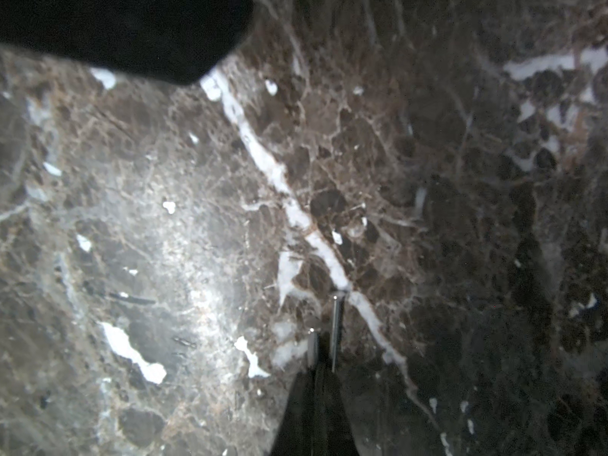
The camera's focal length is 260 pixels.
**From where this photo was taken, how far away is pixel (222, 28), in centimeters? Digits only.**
8.9

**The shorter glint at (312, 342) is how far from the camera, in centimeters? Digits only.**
9.9

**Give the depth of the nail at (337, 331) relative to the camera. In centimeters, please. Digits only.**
9.9

